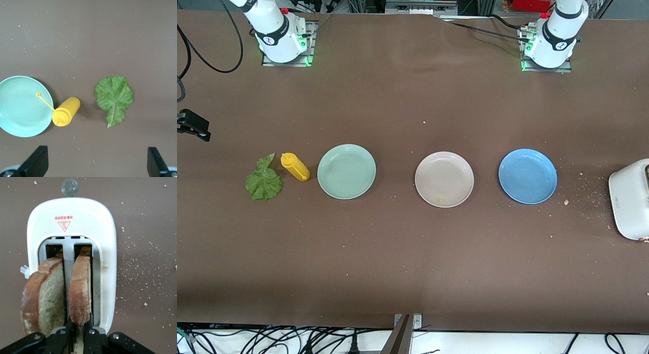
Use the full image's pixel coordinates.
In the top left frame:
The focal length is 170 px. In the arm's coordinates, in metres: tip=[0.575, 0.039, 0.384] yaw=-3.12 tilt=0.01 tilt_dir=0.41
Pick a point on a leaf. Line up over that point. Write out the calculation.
Leaf: pixel (114, 97)
Where the gripper would land: (107, 93)
Gap right in the image: about 0.021 m
Gap up in the image: about -0.011 m
Image right, in the arm's axes = (cos(yaw), sin(yaw)) = (cos(-3.12), sin(-3.12)) = (-1.000, -0.022)
Image up, in the arm's axes = (-sin(yaw), cos(yaw)) = (0.022, -1.000)
Move = gap right * image right + gap up * image up = 0.021 * (-1.000, -0.022) + (-0.011) * (0.022, -1.000) = (-0.021, 0.011) m
Target = tip + move = (0.575, 0.039) + (-0.021, 0.011) = (0.554, 0.050) m
Length of the move = sqrt((-0.021)^2 + 0.011^2) = 0.024 m
Lined up to begin with (within 0.02 m)? 0.024 >= 0.02, so no
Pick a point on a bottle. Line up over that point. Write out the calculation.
Bottle: pixel (66, 111)
Where the gripper would land: (107, 93)
Gap right in the image: about -0.096 m
Gap up in the image: about -0.023 m
Image right, in the arm's axes = (cos(yaw), sin(yaw)) = (cos(-3.12), sin(-3.12)) = (-1.000, -0.022)
Image up, in the arm's axes = (-sin(yaw), cos(yaw)) = (0.022, -1.000)
Move = gap right * image right + gap up * image up = -0.096 * (-1.000, -0.022) + (-0.023) * (0.022, -1.000) = (0.095, 0.025) m
Target = tip + move = (0.575, 0.039) + (0.095, 0.025) = (0.670, 0.064) m
Length of the move = sqrt(0.095^2 + 0.025^2) = 0.098 m
Lined up to begin with (within 0.02 m)? 0.098 >= 0.02, so no
